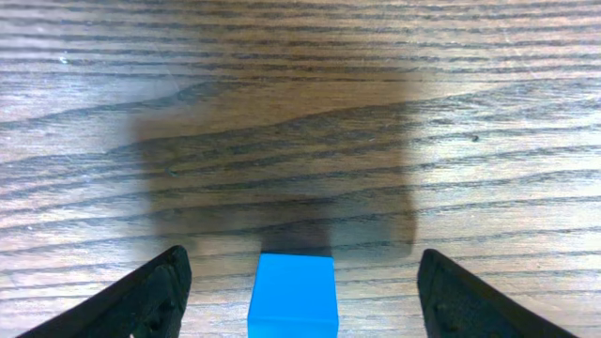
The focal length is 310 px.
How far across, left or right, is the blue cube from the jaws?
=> 0.2 cm left
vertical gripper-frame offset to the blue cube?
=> 0.3 cm down
